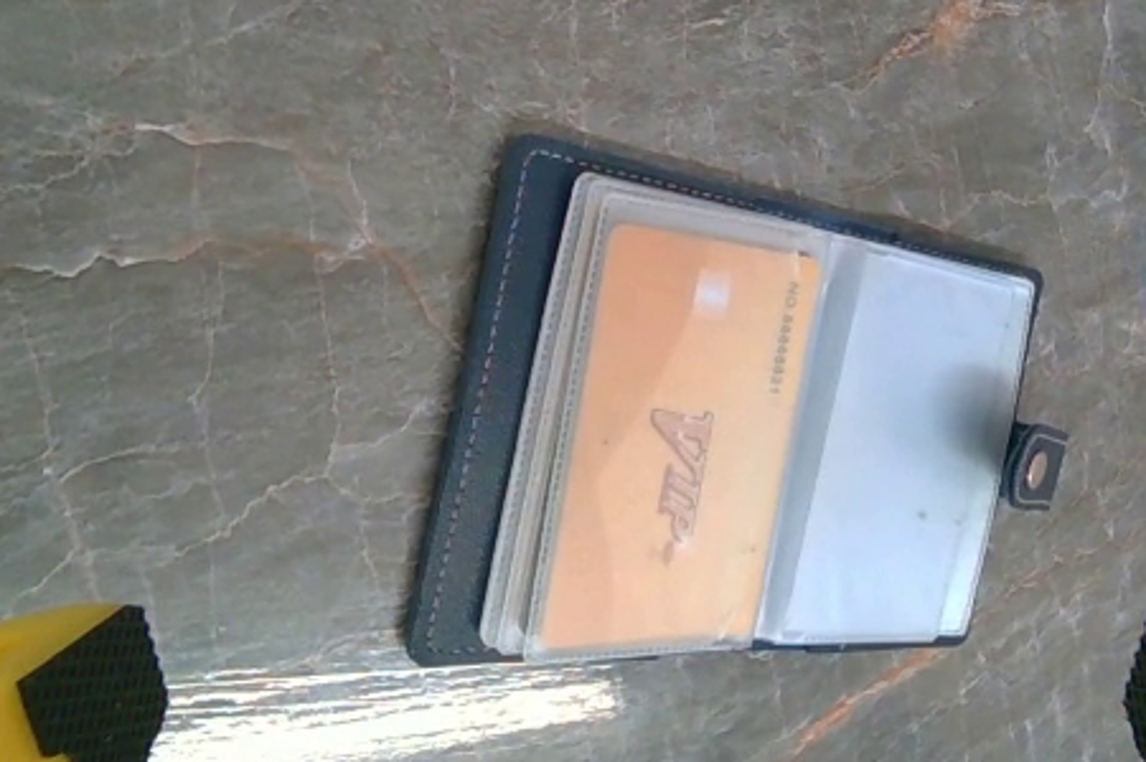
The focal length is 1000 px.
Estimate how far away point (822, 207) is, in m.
0.233
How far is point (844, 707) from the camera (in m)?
0.258
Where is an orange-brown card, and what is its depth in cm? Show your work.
Pixel: (702, 321)
Edges: (645, 647), (714, 239)
Size in the image = √((714 − 645)² + (647 − 239)²) = 414 px
Actual size ≈ 8.7 cm
Distance = focal length × actual size / size in the image = 1000 × 8.7 / 414 = 21.0 cm
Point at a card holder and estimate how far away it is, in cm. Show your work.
Pixel: (735, 394)
Edges: (690, 648), (784, 195)
Size in the image = √((784 − 690)² + (648 − 195)²) = 463 px
Actual size ≈ 10.1 cm
Distance = focal length × actual size / size in the image = 1000 × 10.1 / 463 = 21.8 cm
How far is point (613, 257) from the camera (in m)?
0.195
